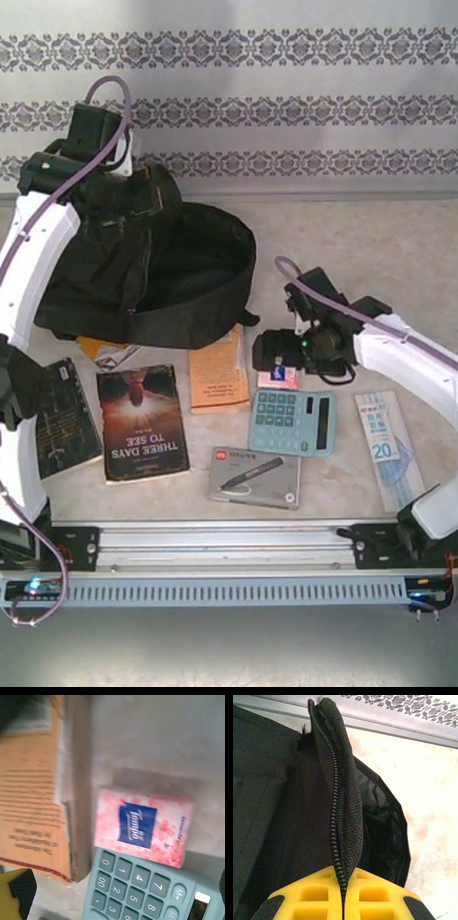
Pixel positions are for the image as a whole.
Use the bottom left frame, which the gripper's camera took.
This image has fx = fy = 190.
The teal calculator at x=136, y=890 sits 3 in from the gripper's fingertips.
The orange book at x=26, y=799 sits 5 in from the gripper's fingertips.
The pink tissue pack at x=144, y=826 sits 2 in from the gripper's fingertips.
